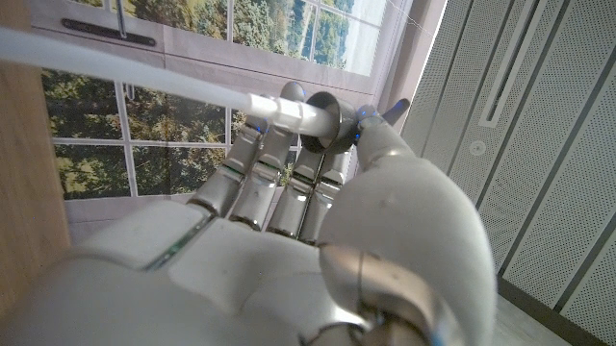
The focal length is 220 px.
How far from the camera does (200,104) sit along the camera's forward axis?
0.477 metres

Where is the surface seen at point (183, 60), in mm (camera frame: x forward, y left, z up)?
(435, 259, 226)

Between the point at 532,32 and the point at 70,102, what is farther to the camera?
the point at 532,32

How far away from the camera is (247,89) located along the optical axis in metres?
0.510

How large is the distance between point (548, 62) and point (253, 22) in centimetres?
121.6

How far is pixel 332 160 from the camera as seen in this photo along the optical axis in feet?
0.440

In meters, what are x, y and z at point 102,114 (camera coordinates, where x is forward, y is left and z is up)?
(0.412, 0.400, 0.117)

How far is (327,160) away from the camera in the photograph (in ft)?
0.438

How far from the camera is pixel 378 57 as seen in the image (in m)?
0.629

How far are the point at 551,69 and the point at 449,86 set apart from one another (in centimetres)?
40.0

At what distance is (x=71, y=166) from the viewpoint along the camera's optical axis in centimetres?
41.9

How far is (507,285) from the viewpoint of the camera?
1033 mm

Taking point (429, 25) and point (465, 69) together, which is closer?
point (429, 25)

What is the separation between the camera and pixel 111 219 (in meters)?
0.483

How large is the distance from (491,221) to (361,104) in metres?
0.947

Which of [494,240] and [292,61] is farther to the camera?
[494,240]

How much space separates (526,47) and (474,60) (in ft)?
0.662

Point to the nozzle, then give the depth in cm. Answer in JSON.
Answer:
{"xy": [289, 111], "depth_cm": 10.7}
